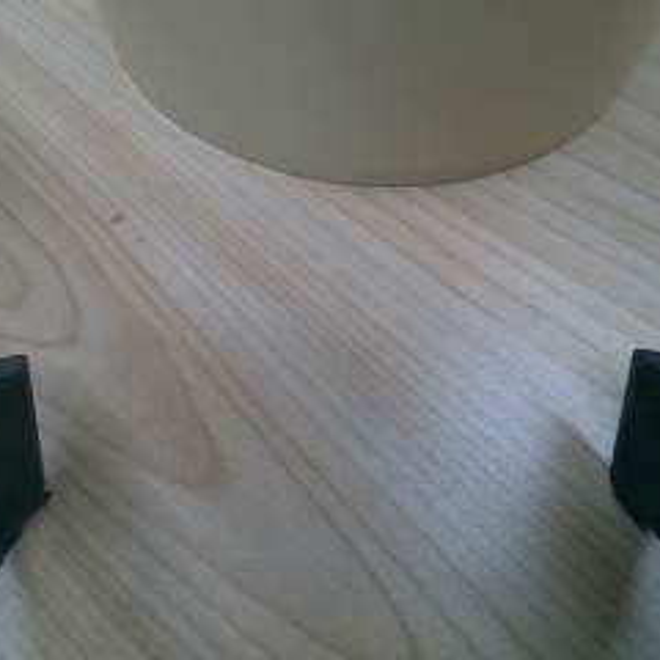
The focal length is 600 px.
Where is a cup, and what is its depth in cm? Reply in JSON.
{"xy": [345, 89], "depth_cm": 10.4}
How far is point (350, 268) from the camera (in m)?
0.114
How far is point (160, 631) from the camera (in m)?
0.086
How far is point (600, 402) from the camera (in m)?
0.102
